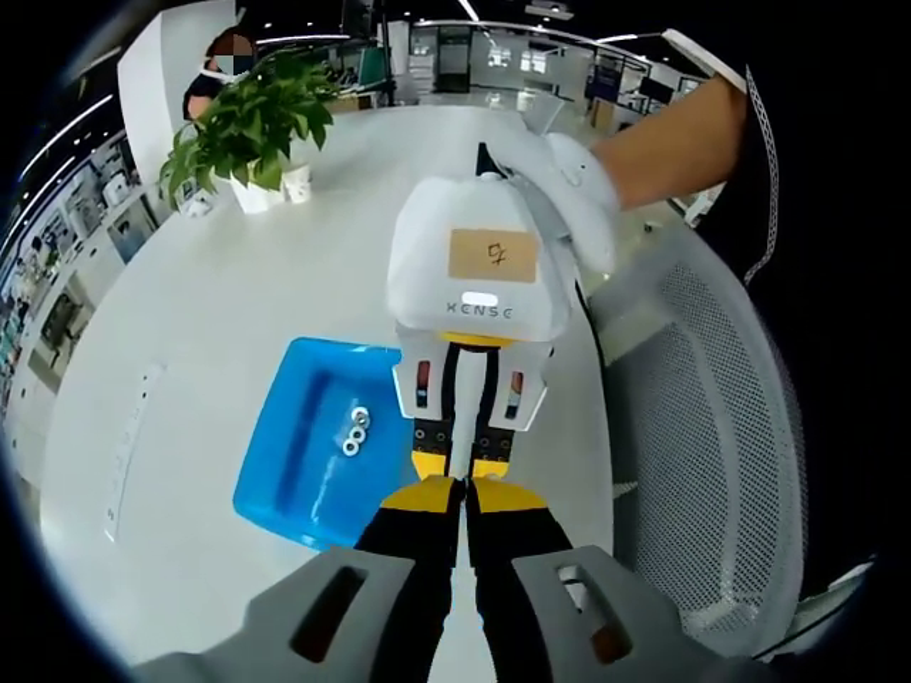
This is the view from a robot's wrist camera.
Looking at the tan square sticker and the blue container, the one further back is the blue container.
